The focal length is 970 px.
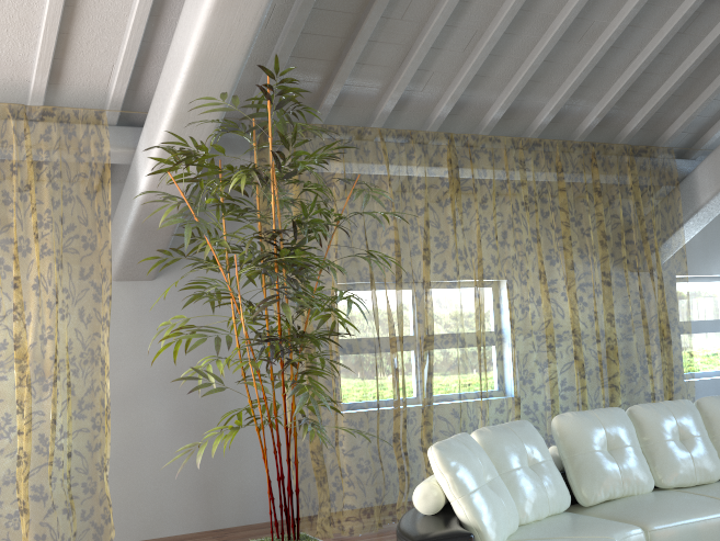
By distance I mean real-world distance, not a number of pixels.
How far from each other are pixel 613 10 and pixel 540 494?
331 cm

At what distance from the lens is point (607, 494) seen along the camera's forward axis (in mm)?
4473

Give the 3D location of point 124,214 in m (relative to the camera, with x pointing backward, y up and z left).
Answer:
(-6.02, 0.34, 1.43)

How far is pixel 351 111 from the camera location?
638 cm

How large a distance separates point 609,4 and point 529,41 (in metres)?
0.55

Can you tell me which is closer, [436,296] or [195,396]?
[195,396]

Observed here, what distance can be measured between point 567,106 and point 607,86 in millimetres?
323

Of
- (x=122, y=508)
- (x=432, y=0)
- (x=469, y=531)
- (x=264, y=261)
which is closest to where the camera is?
(x=469, y=531)

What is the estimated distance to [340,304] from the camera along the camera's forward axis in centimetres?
1137

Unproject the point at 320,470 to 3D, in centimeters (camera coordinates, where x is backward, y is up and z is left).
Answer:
(-1553, -311, 60)

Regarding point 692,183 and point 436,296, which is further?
point 436,296

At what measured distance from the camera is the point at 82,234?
1192cm

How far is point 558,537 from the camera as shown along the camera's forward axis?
3.87m

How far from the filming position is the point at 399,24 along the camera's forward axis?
5740 millimetres

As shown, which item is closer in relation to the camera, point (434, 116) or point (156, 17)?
point (156, 17)

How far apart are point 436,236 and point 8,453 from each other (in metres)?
5.50

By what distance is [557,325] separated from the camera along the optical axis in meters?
11.7

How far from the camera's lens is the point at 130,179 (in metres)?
5.86

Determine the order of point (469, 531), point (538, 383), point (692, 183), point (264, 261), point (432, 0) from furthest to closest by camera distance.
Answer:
point (538, 383) > point (692, 183) > point (432, 0) > point (264, 261) > point (469, 531)

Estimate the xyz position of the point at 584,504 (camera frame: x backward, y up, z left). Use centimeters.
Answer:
(-444, -106, -103)

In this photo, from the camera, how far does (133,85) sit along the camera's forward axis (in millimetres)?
5701

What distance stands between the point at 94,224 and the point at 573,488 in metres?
8.66

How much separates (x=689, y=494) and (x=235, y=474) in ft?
10.6
